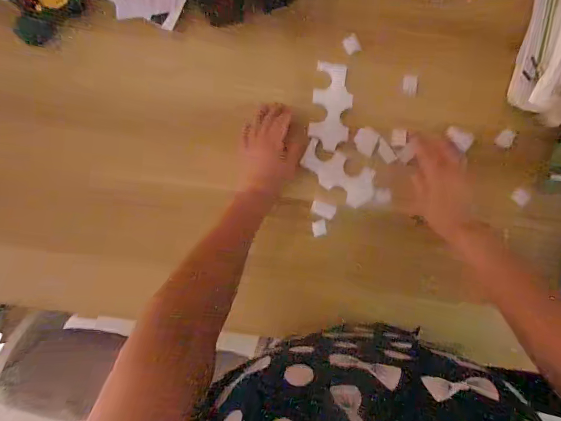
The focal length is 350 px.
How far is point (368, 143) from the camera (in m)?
0.545
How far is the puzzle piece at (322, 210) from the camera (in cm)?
55.6
